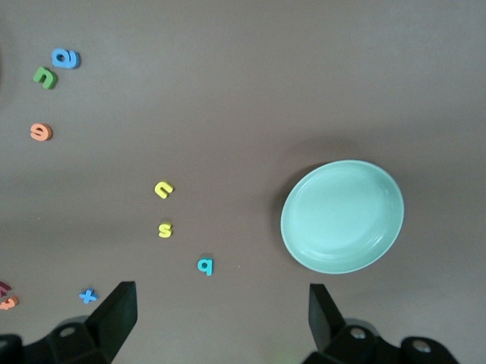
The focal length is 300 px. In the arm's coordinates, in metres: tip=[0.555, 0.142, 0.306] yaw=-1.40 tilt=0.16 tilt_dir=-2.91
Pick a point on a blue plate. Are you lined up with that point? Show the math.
Blue plate: pixel (342, 221)
Where the gripper would land: (233, 166)
Error right in the image: about 0.180 m
Error up in the image: about -0.097 m
Image right, in the arm's axes = (cos(yaw), sin(yaw)) = (cos(-1.40), sin(-1.40)) = (0.170, -0.985)
Image up, in the arm's axes = (-sin(yaw), cos(yaw)) = (0.985, 0.170)
Move = error right * image right + error up * image up = 0.180 * (0.170, -0.985) + (-0.097) * (0.985, 0.170) = (-0.065, -0.194) m
New position = tip + move = (0.555, 0.142) + (-0.065, -0.194) = (0.490, -0.052) m
Length of the move = sqrt((-0.065)^2 + (-0.194)^2) = 0.205 m
Lined up (within 0.02 m)? 0.205 >= 0.02, so no
